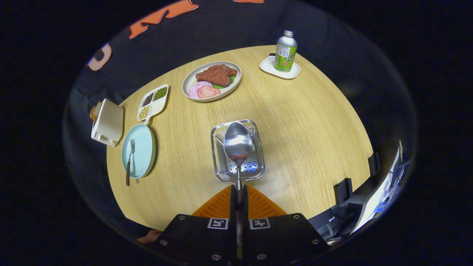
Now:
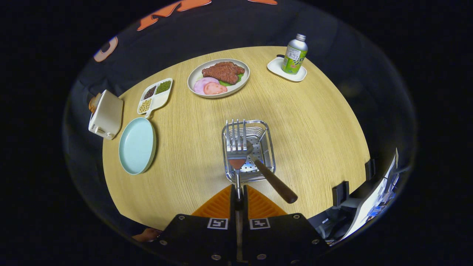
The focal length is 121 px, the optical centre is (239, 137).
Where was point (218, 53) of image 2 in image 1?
[211, 57]
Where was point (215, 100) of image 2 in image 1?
[209, 103]
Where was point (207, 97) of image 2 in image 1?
[201, 101]
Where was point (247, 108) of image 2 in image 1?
[240, 109]
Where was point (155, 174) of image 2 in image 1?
[155, 177]
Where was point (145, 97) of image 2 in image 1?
[143, 104]
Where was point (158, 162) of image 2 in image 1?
[158, 166]
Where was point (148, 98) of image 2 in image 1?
[147, 104]
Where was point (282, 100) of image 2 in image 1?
[276, 99]
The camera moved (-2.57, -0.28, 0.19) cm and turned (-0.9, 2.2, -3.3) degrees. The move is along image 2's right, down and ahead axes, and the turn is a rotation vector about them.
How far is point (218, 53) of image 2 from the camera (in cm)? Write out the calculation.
Match in image 1: (211, 57)
Lens distortion: too large to triangulate
Depth ~ 43.9 cm
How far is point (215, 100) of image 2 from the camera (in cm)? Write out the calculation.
Match in image 1: (209, 103)
Lens distortion: too large to triangulate
Depth ~ 33.9 cm
